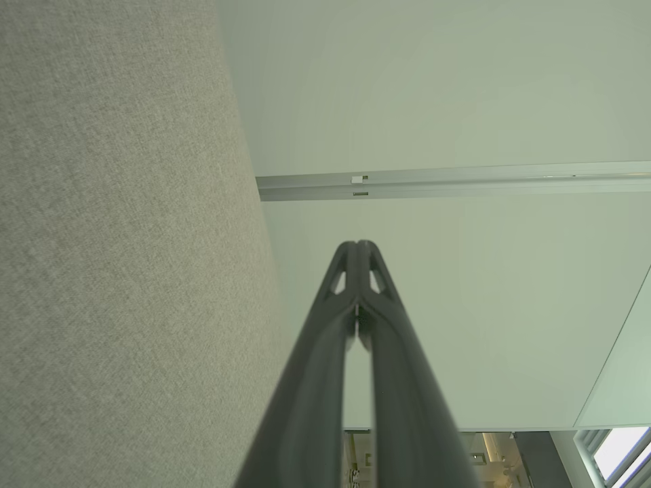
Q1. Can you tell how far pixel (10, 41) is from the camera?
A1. I'd estimate 131 mm.

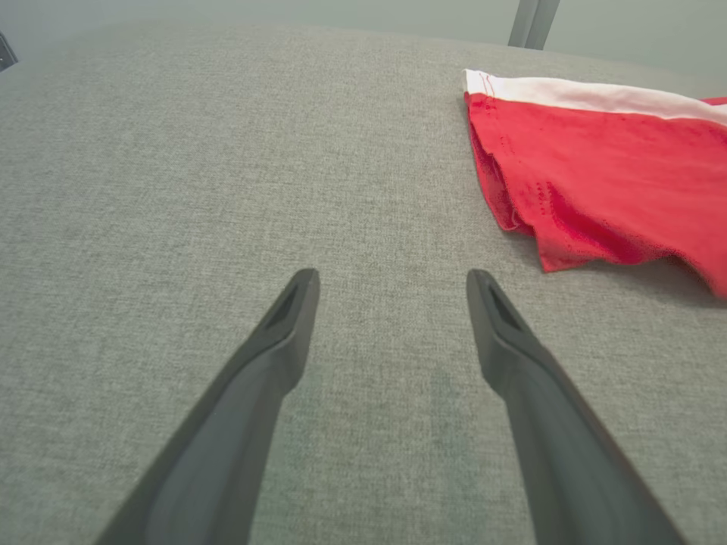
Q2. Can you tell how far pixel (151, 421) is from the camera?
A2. I'd estimate 123 mm.

